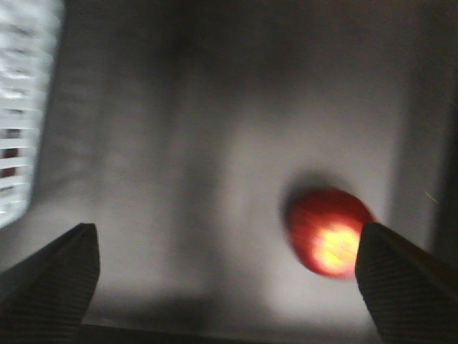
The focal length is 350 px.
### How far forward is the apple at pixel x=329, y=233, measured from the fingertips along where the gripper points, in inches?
5

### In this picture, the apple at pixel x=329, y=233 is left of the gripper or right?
right

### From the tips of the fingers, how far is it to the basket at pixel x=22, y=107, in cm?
24

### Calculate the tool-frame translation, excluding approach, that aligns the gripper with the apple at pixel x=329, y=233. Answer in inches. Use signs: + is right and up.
[3, -3]

